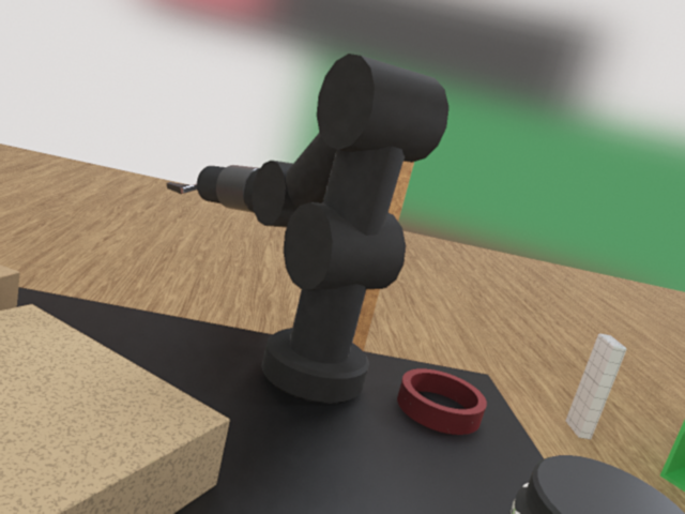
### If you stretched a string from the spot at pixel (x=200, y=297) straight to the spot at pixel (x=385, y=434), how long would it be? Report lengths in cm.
219.7

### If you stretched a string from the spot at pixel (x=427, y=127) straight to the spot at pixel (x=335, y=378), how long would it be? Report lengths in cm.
26.1

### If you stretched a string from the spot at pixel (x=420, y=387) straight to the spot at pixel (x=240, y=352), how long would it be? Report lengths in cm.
20.9

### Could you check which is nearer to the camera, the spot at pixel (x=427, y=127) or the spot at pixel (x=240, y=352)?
spot at pixel (x=427, y=127)

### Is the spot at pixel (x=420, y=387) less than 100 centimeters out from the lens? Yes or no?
Yes

